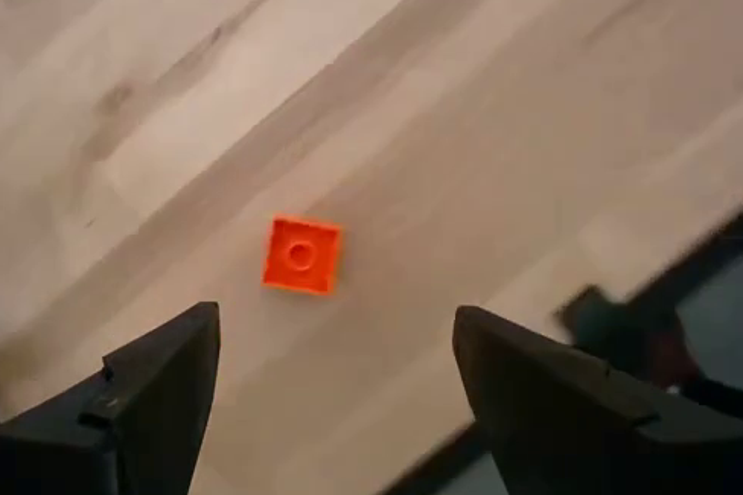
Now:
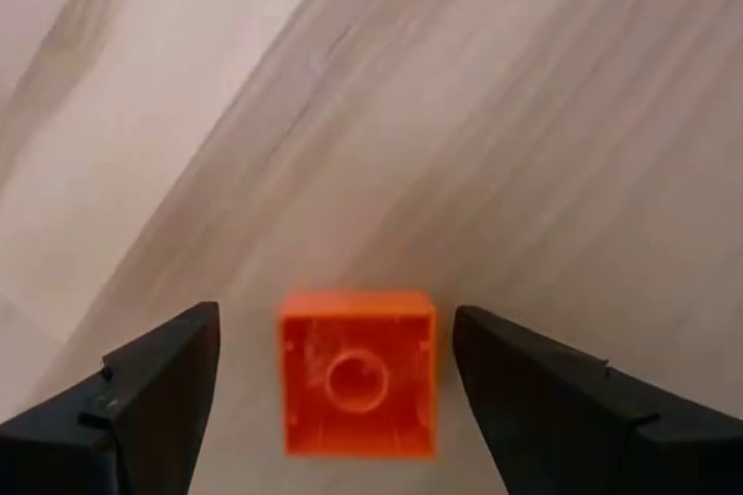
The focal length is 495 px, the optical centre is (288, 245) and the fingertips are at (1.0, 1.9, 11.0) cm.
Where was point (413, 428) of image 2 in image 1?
[321, 281]
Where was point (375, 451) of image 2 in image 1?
[301, 287]
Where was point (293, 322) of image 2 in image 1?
[277, 222]
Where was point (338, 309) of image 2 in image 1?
[300, 220]
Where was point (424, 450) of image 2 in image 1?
[322, 289]
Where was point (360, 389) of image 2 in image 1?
[302, 258]
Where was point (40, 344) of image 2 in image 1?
[131, 218]
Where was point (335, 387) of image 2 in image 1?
[291, 255]
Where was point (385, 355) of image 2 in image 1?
[317, 245]
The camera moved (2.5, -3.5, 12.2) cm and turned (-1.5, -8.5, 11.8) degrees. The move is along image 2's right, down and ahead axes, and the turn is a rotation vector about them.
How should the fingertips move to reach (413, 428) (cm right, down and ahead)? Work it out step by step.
Same point in image 1: (321, 281)
Lens distortion: small
Without the rotation = (321, 281) rotated by (1.5, 8.5, -11.8) degrees = (401, 253)
Disparity in y = 253 − 428 = -175 px
Pixels from centre = 253 − 245 = 8 px
Depth = (focal length × move down − pixels from centre × move ahead) / disparity = (495 × (-3.5) − 8 × 12.2) / (-175) = (-1732.5 − 97.6) / (-175) = -1830.1 / (-175) = 10.5 cm
Right of the camera = (x − centre x) × depth / focal length = (413 − 288) × 10.5 / 495 = 2.7 cm
Down from the camera = (y − centre y) × depth / focal length = (428 − 245) × 10.5 / 495 = 3.9 cm
Offset = (right, down, depth) − fingertips = (2.7, 3.9, 10.5) − (1.0, 1.9, 11.0) = (1.7, 2.0, -0.5) cm
Between the fingers? maybe
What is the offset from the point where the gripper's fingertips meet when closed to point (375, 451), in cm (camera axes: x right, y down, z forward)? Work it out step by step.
Same point in image 1: (301, 287)
Lens distortion: small
Without the rotation = (301, 287) rotated by (1.5, 8.5, -11.8) degrees = (382, 263)
Disparity in y = 263 − 451 = -188 px
Pixels from centre = 263 − 245 = 18 px
Depth = (focal length × move down − pixels from centre × move ahead) / disparity = (495 × (-3.5) − 18 × 12.2) / (-188) = (-1732.5 − 219.6) / (-188) = -1952.1 / (-188) = 10.4 cm
Right of the camera = (x − centre x) × depth / focal length = (375 − 288) × 10.4 / 495 = 1.8 cm
Down from the camera = (y − centre y) × depth / focal length = (451 − 245) × 10.4 / 495 = 4.3 cm
Offset = (right, down, depth) − fingertips = (1.8, 4.3, 10.4) − (1.0, 1.9, 11.0) = (0.8, 2.4, -0.6) cm
Between the fingers? no
